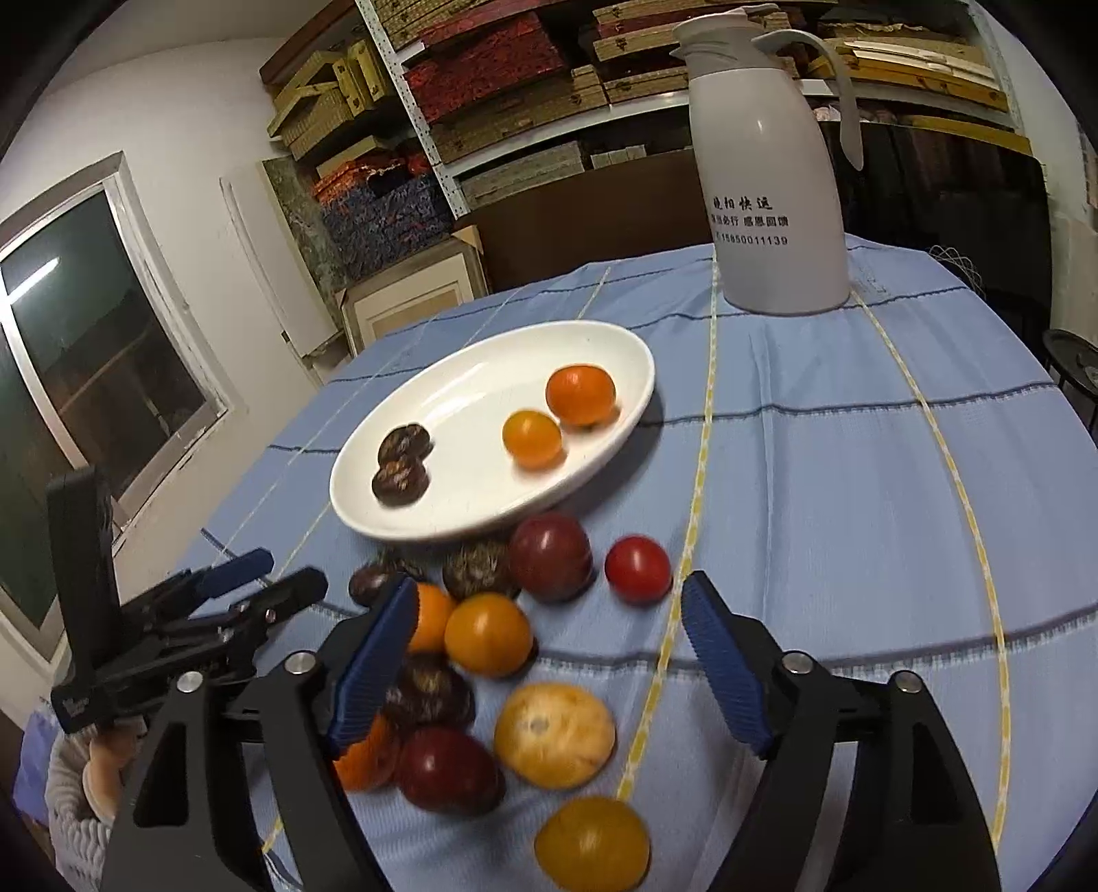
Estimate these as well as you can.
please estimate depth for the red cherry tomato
0.171m.

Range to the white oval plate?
0.316m.

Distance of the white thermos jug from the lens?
0.255m.

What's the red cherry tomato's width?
0.028m.

